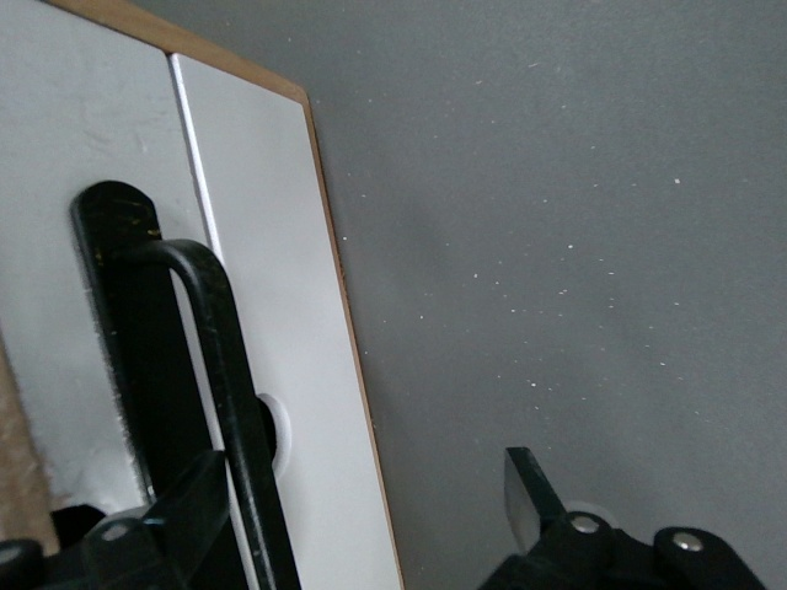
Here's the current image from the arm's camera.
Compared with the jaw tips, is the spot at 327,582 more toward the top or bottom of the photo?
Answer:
Bottom.
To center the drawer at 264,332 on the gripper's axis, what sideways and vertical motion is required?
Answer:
1.8 inches left, 1.8 inches up.
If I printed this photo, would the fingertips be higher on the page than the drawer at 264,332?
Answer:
No.
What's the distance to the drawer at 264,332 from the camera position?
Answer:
8.1 inches.
